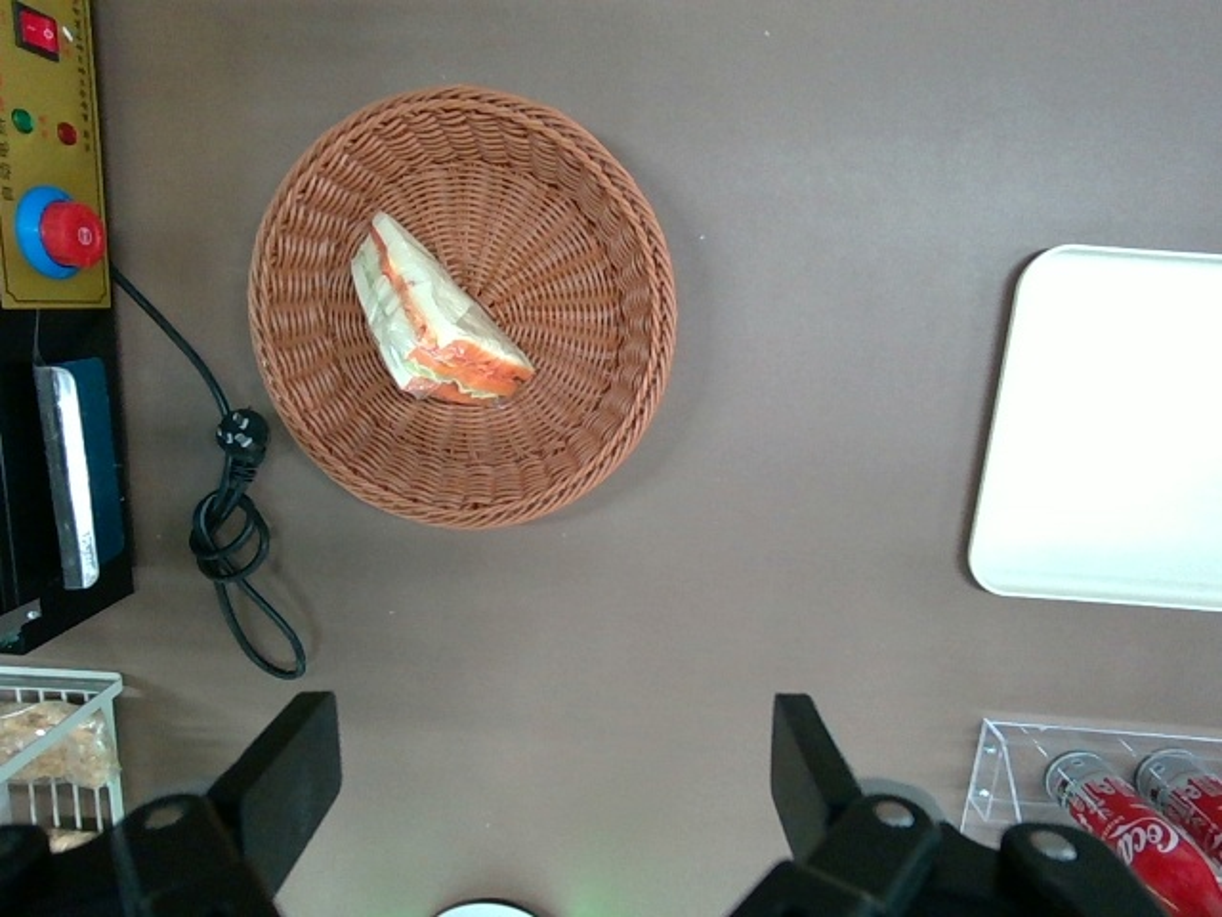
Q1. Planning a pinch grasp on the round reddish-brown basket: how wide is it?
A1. approximately 11 inches

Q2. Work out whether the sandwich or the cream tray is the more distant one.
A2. the cream tray

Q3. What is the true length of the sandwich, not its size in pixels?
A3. approximately 5 inches

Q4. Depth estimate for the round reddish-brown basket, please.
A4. approximately 20 inches

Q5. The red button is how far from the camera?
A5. approximately 19 inches

